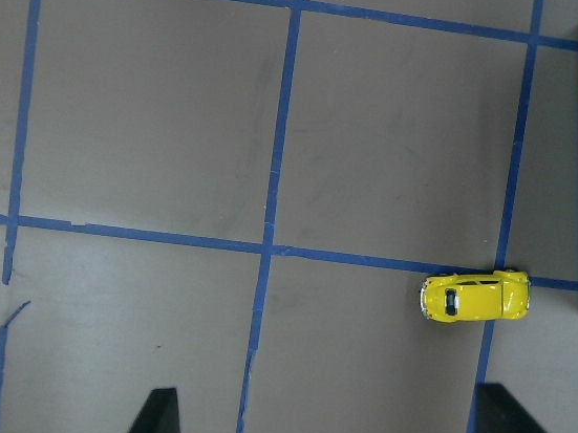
the yellow beetle car separation from fingertips:
34 centimeters
